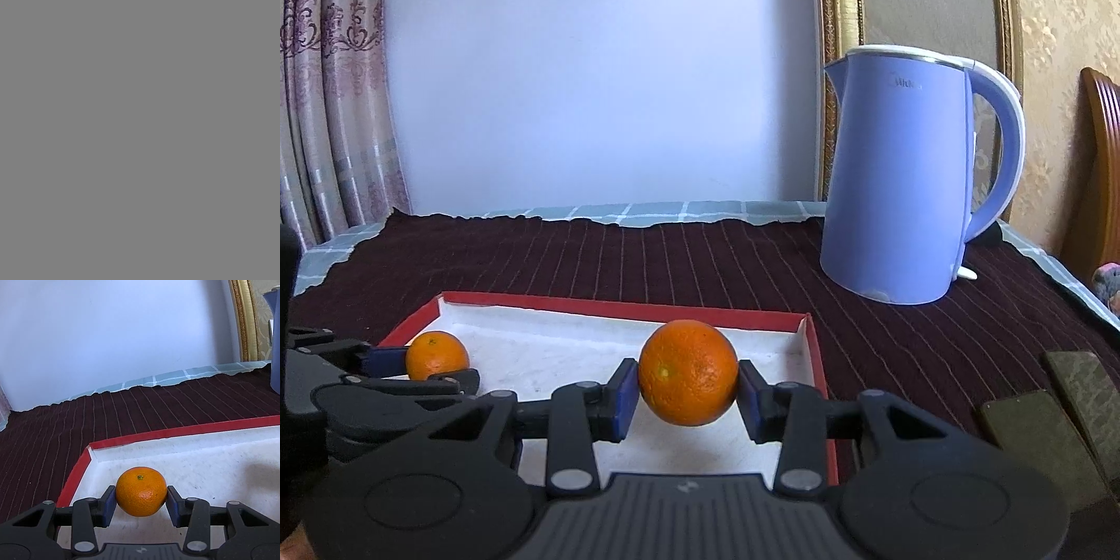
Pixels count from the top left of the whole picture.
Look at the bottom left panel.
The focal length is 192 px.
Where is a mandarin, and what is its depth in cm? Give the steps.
Pixel: (141, 491)
Edges: (115, 492), (166, 492)
Apparent size = 166 - 115 = 51 px
Actual size ~ 3.8 cm
Depth = focal length * actual size / apparent size = 192 * 3.8 / 51 = 14.3 cm
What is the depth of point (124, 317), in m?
0.636
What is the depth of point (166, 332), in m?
0.656
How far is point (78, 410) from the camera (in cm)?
45.5
